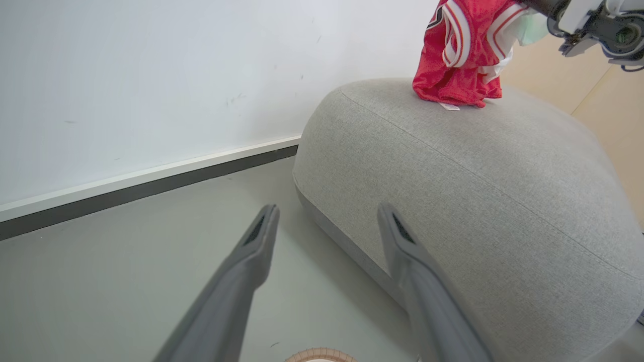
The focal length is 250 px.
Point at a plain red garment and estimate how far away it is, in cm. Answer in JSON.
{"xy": [468, 36], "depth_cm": 33.7}
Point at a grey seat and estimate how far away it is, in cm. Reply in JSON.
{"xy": [495, 176], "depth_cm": 31.3}
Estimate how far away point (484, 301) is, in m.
0.319
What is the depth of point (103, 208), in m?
0.473
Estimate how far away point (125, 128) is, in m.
0.422
